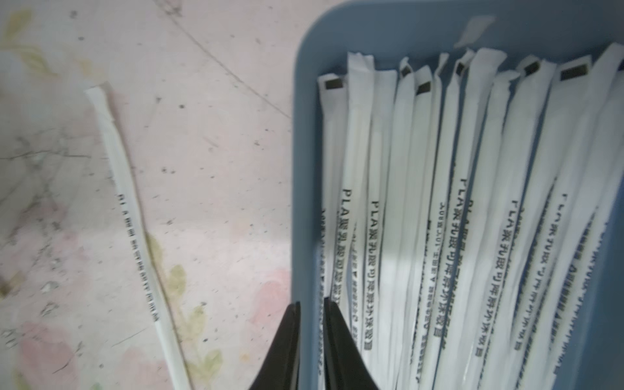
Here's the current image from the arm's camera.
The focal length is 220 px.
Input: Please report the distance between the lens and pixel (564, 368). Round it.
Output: Looks like 13 cm.
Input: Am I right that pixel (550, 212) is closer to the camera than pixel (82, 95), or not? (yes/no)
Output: Yes.
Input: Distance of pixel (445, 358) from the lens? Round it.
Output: It's about 14 cm away.
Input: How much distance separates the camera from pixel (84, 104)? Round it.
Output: 15 cm, roughly.
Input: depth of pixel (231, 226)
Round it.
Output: Depth: 15 cm.
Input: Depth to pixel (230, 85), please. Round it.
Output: Maybe 14 cm.
